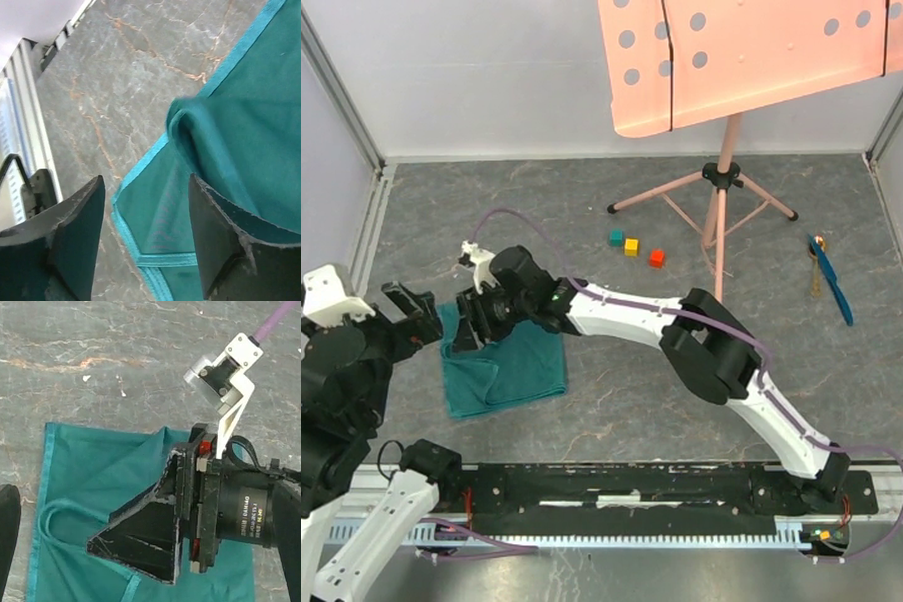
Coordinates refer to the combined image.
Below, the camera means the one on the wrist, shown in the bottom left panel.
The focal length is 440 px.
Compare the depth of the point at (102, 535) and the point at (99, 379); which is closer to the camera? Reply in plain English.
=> I'd say the point at (102, 535).
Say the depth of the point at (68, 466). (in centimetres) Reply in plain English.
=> I'd estimate 46.7 cm.
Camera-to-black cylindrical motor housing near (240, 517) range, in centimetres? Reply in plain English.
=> I'd estimate 30.6 cm.
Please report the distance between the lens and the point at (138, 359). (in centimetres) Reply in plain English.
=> I'd estimate 54.7 cm.
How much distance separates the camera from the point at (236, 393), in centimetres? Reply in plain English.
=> 29.7 cm or so.
